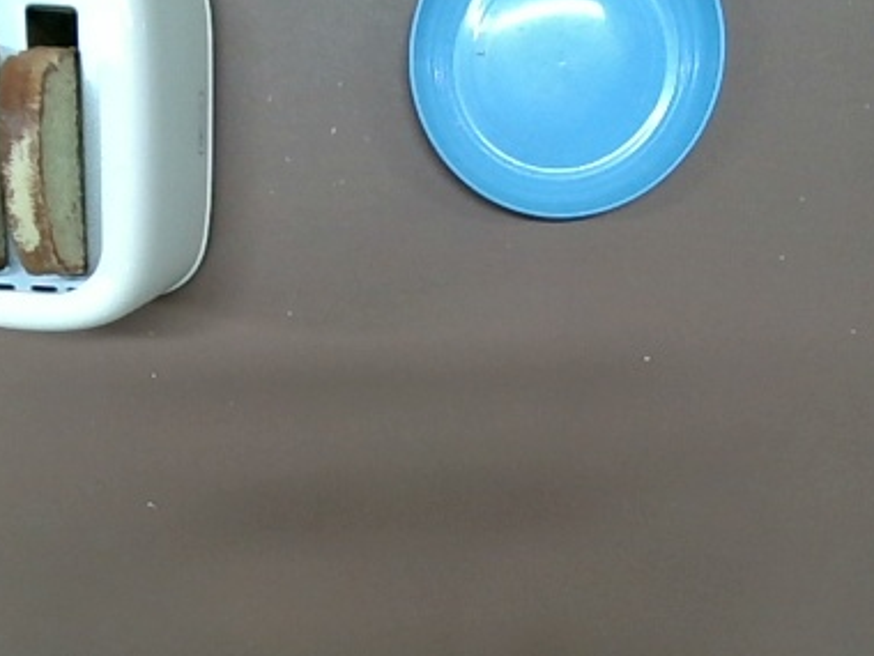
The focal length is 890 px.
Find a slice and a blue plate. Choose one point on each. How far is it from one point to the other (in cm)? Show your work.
Slice: pixel (40, 77), depth ~ 39.2 cm
Blue plate: pixel (566, 26), depth ~ 57.0 cm
Offset in the image plane ~ 28.3 cm
Depth offset = 57.0 - 39.2 = 17.8 cm
Distance = sqrt(offset in the image plane**2 + depth offset**2) = sqrt(28.3**2 + 17.8**2) = 33.4 cm
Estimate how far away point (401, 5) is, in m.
0.57
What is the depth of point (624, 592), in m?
0.69
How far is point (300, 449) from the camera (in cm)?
65.8
